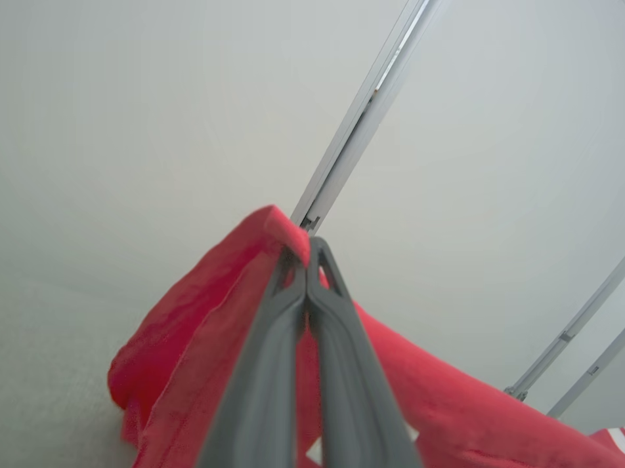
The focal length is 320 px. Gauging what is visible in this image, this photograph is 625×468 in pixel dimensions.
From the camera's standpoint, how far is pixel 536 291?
101.5 cm

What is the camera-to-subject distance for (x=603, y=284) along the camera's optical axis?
1.08 m

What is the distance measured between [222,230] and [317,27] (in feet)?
1.39

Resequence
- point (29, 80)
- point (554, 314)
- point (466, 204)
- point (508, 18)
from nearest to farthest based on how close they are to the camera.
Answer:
point (29, 80), point (508, 18), point (466, 204), point (554, 314)

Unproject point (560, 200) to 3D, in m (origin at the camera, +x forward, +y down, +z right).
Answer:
(0.876, -0.095, 0.696)

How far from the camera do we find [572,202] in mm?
892

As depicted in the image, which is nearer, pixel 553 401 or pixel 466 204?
pixel 466 204

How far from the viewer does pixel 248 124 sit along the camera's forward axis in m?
0.59

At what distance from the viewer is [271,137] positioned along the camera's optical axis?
2.025 feet

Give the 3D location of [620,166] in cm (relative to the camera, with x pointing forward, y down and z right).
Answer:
(87.3, -19.1, 88.3)

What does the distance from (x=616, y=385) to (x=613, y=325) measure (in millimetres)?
249

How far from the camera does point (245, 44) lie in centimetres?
53.4

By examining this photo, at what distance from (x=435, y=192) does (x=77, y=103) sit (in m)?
0.74

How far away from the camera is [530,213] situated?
87.1 centimetres

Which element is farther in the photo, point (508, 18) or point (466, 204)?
point (466, 204)

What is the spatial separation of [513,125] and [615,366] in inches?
40.79

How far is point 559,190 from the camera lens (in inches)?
33.84

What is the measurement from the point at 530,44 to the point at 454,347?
2.826 feet

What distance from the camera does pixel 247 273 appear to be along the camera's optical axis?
128 millimetres

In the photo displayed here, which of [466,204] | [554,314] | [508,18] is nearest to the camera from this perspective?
[508,18]

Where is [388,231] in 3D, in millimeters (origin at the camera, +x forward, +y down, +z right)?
(788, -8, 187)

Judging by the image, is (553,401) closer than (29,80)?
No

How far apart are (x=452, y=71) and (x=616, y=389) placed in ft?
4.34
